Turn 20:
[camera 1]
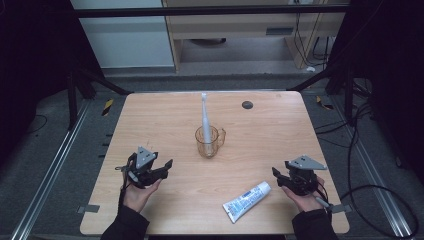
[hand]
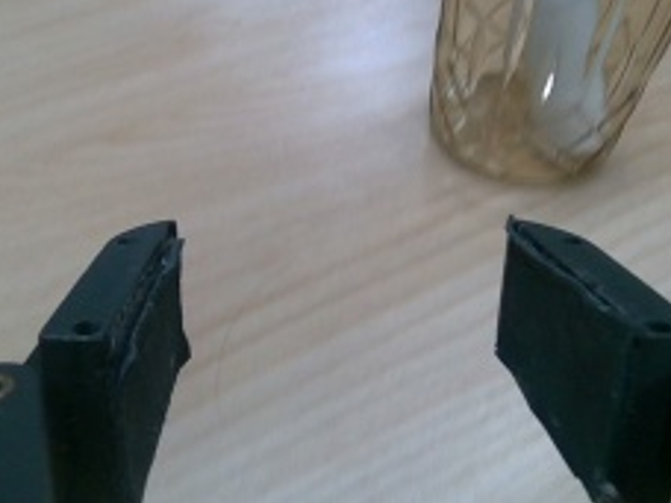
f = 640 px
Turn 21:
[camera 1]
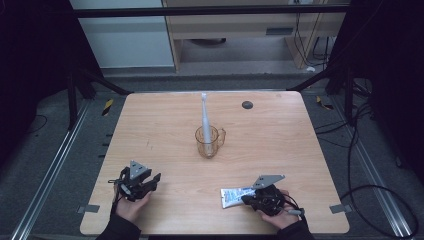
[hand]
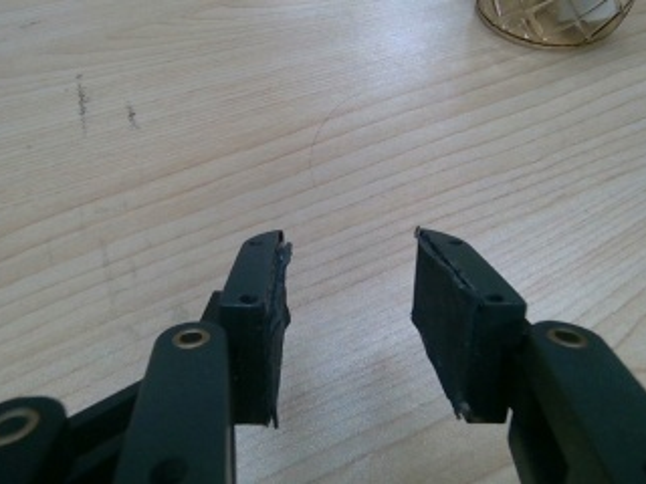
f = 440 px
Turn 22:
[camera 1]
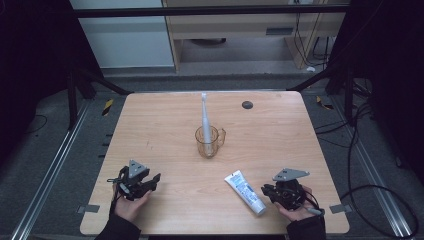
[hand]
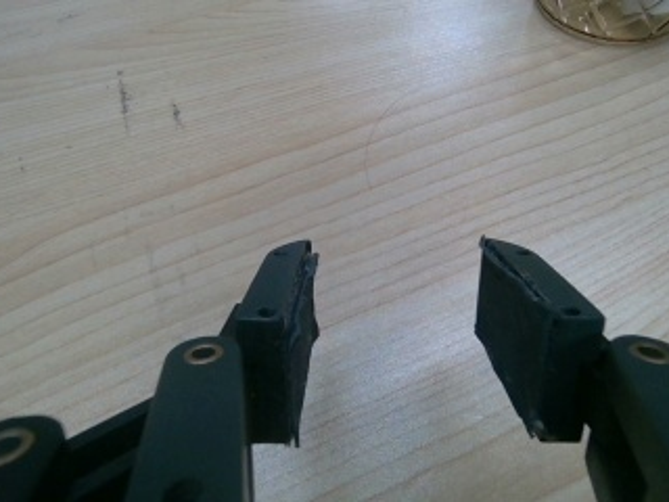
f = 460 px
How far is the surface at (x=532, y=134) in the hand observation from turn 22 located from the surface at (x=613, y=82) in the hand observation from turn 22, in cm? about 5.1 cm
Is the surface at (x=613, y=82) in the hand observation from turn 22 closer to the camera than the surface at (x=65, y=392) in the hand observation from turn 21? nope
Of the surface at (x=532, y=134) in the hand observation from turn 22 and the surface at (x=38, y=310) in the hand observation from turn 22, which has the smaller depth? the surface at (x=38, y=310) in the hand observation from turn 22
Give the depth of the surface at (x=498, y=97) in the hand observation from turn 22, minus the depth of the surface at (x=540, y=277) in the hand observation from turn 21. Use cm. 3.8 cm
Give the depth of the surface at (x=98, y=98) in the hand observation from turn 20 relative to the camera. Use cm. about 26.8 cm
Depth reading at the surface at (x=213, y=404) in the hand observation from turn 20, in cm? about 18.5 cm
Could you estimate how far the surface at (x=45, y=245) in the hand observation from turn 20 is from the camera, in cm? about 21.9 cm
